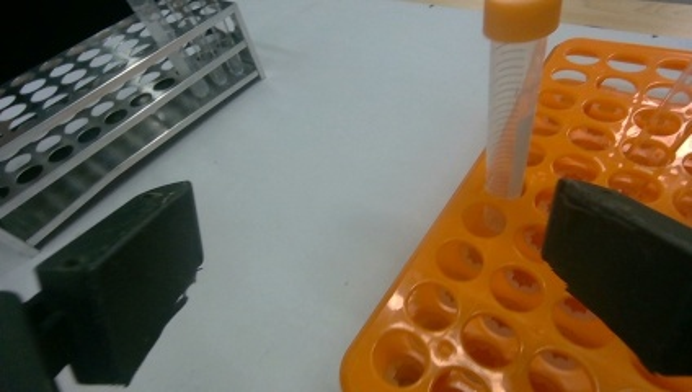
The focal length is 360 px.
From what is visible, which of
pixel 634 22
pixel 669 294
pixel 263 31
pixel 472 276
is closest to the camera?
pixel 669 294

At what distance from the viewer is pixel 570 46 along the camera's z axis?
0.216 m

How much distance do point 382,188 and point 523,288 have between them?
4.67 inches

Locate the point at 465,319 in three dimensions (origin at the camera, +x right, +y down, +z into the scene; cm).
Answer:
(4.3, 4.4, 12.6)

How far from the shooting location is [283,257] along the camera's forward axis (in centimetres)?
21.6

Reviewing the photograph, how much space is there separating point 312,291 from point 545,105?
0.531 feet

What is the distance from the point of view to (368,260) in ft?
0.667

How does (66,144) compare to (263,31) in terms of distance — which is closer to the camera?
(66,144)

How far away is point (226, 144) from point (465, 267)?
0.744ft

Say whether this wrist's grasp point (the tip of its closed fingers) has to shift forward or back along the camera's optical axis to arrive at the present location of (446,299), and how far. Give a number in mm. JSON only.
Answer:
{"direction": "forward", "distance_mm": 21}

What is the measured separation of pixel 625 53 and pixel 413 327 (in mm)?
202

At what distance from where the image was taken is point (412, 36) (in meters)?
0.351

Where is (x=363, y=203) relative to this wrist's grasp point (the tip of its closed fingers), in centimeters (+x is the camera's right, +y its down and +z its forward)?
(0.3, -0.2, 11.8)

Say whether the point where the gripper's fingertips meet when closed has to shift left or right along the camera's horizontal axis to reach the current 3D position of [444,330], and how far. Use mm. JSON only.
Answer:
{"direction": "right", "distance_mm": 26}

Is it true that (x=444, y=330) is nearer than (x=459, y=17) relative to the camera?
Yes

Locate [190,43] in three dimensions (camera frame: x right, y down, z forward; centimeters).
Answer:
(-12.7, -12.5, 29.0)

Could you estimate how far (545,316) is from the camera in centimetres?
12.1

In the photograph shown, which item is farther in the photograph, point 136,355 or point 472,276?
point 472,276

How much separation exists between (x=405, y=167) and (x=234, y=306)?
0.139 meters

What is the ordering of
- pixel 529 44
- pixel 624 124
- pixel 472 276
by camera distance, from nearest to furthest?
pixel 529 44 < pixel 472 276 < pixel 624 124

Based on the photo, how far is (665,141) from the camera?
0.158 meters

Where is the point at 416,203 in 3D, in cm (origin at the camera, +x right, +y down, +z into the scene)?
(4.5, 0.5, 22.2)

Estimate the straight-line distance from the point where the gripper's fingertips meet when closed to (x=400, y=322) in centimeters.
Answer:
4.5

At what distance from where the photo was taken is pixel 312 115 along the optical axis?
0.300m

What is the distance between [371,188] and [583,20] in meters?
0.297

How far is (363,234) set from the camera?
0.706 ft

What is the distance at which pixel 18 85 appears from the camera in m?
0.270
